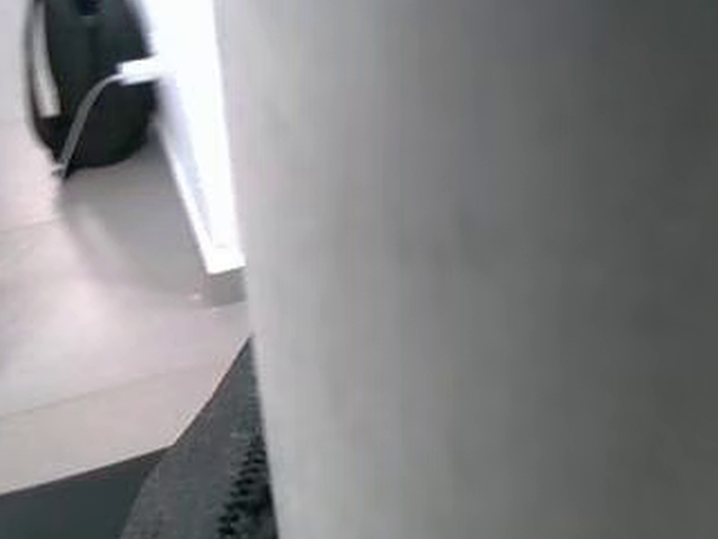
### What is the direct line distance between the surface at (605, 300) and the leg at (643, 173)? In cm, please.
0.8

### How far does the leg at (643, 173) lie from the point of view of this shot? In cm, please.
4.5

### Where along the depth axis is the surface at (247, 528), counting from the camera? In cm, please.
6.9

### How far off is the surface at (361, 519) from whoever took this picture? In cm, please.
6.3

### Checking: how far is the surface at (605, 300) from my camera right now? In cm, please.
4.9

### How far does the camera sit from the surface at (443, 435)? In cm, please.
5.7

